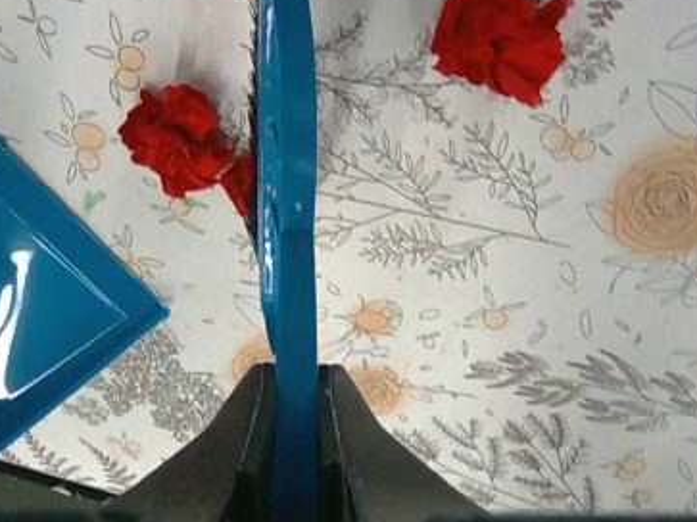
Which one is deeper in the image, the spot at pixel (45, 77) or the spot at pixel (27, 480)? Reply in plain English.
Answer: The spot at pixel (27, 480).
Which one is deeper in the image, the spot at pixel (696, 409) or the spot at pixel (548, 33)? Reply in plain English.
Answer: The spot at pixel (696, 409).
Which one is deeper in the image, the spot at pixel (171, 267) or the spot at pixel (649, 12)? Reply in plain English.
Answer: The spot at pixel (171, 267).
